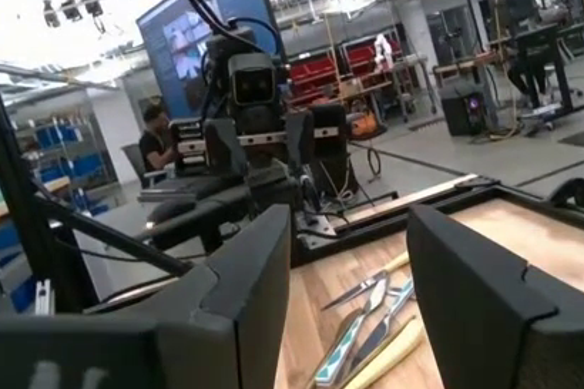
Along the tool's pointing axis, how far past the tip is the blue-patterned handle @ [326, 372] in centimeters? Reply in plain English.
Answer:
In the pointing direction, the distance still to close between the jaws and the blue-patterned handle @ [326, 372] is 24.2 cm.
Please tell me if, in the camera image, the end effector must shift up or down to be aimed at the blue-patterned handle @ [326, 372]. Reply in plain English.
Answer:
In image space, the end effector points at the blue-patterned handle @ [326, 372] after moving down.
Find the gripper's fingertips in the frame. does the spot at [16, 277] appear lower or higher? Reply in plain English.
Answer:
The spot at [16, 277] is lower in the frame.
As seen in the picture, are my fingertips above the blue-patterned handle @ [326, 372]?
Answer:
Yes.
